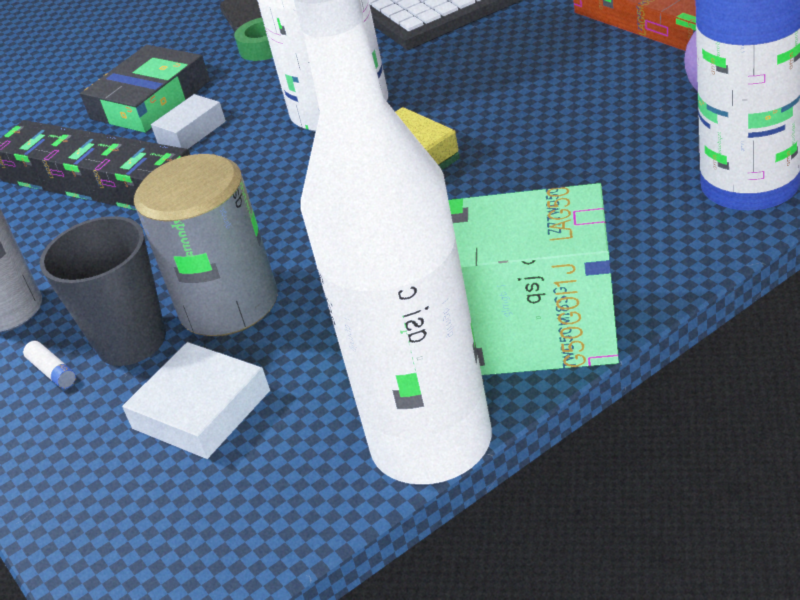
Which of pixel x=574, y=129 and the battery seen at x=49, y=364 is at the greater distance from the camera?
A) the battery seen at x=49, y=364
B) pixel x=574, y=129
B
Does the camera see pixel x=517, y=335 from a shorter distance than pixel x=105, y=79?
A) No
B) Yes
B
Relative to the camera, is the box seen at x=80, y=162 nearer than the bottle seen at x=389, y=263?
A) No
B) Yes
A
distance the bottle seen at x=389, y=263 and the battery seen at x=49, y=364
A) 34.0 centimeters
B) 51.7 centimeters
A
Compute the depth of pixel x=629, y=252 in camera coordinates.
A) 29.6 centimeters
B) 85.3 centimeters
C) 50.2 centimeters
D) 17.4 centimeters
B
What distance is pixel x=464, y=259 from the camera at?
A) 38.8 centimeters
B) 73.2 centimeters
B
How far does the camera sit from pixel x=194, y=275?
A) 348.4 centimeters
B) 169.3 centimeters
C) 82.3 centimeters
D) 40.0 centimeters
C
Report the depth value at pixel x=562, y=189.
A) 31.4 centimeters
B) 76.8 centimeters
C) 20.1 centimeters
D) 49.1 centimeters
B
